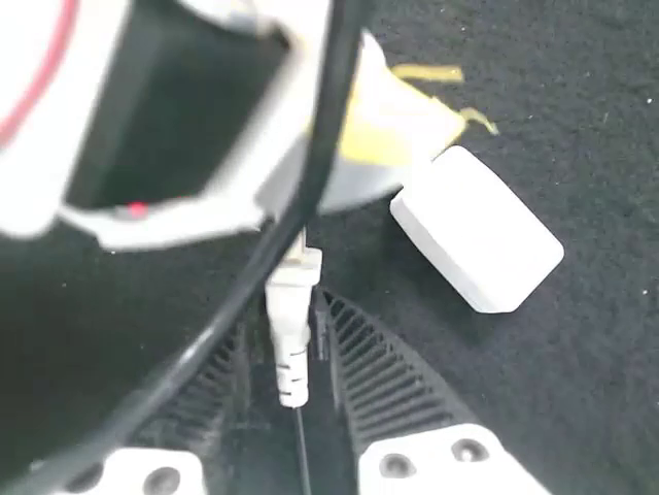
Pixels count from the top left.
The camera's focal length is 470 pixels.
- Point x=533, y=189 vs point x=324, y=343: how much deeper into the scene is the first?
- Roughly 4.8 cm.
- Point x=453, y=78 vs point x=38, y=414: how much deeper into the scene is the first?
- Roughly 3.2 cm.
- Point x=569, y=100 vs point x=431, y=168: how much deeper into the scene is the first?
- Roughly 3.2 cm.
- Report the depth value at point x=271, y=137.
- 7.1 cm.
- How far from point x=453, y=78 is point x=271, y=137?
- About 11.9 cm apart.
